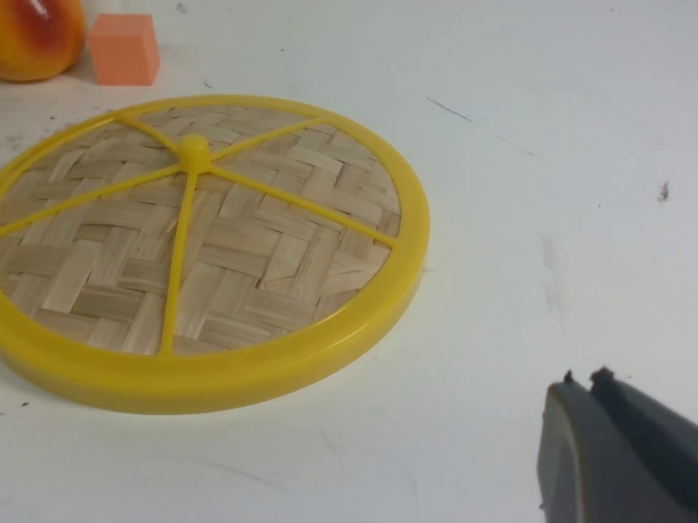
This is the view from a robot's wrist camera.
* **the lid at (x=191, y=246) camera distance:** 11in
* **pixel (x=18, y=295) distance from viewpoint:** 11in
* **range to pixel (x=377, y=58):** 19in
* **true distance pixel (x=568, y=466) to the lid at (x=191, y=246):** 9in
* **farther from viewpoint pixel (x=585, y=28) vs pixel (x=592, y=334):** pixel (x=585, y=28)
* **point-to-point distance pixel (x=592, y=334)–pixel (x=18, y=295):** 10in
* **estimated depth of pixel (x=568, y=466):** 3in
